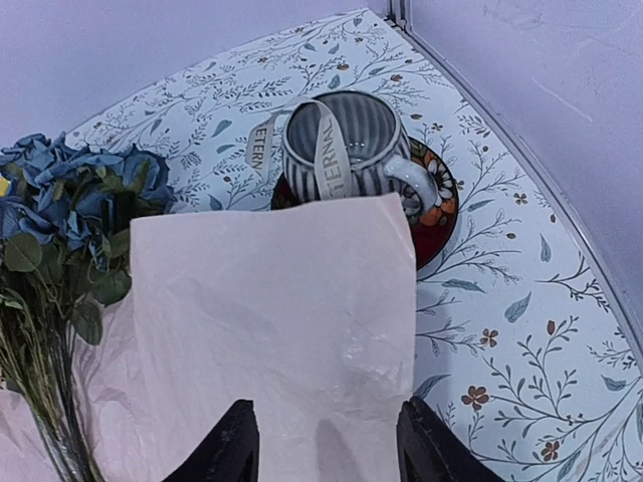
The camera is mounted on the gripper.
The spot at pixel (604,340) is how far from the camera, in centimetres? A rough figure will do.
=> The spot at pixel (604,340) sits about 20 centimetres away.
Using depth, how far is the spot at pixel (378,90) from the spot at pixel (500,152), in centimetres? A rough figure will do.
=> 16 centimetres or so.
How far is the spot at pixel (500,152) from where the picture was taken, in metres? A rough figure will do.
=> Its depth is about 0.30 metres.
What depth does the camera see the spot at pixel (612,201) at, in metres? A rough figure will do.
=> The camera is 0.25 metres from the spot at pixel (612,201).
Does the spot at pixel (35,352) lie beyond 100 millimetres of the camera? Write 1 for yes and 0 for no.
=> 1
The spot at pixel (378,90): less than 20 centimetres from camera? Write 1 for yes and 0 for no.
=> 0
